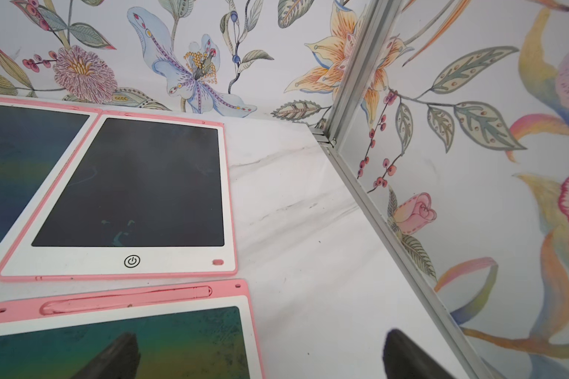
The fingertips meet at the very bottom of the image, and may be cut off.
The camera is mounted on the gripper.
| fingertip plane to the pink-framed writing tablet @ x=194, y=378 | 42 mm. |
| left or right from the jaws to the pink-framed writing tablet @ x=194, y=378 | Left. |
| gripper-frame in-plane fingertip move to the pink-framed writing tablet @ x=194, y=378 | 45 mm to the left; 85 mm down. |
